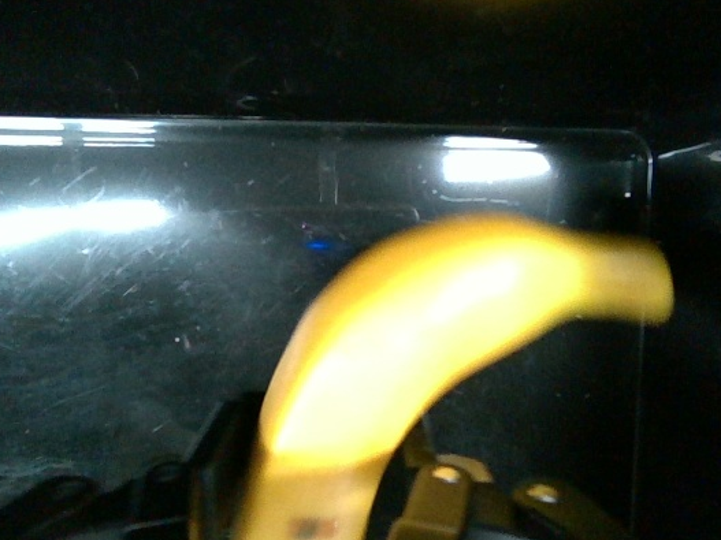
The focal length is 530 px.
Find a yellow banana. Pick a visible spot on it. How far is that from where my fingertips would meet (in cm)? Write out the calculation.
Where the fingertips would meet: pixel (321, 449), depth ≈ 16.4 cm
Yellow banana: pixel (454, 291), depth ≈ 12.6 cm
Forward = object depth - fingertip depth = 12.6 - 16.4 = -3.8 cm
Right of the fingertips ≈ 3.4 cm
Down from the fingertips ≈ -5.2 cm
Distance = √(forward² + right² + down²) = √((-3.8)² + 3.4² + (-5.2)²) = 7.3 cm
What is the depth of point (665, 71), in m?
0.113
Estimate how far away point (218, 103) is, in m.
0.141
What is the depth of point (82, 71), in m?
0.119
